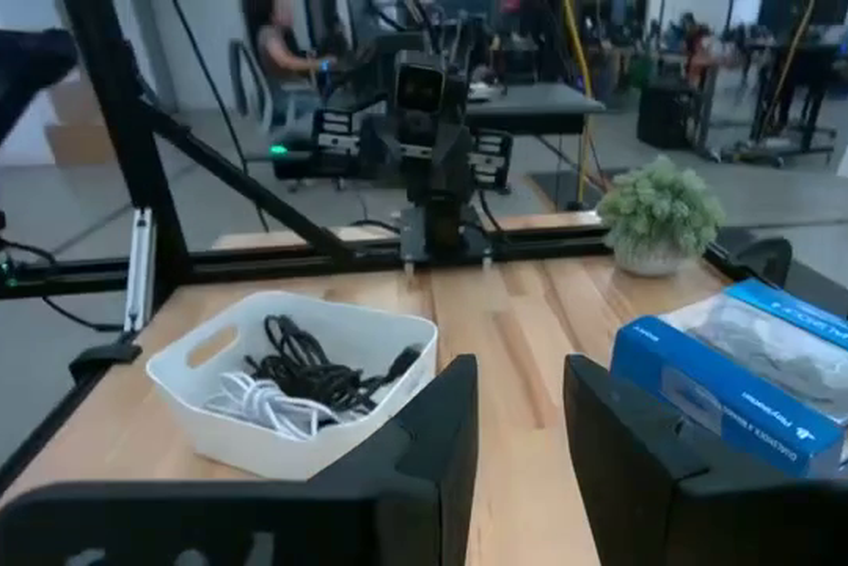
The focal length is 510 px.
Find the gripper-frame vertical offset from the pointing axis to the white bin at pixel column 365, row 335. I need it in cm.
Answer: down 14.7
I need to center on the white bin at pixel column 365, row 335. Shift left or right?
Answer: left
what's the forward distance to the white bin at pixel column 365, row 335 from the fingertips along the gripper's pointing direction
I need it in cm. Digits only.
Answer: 31.6
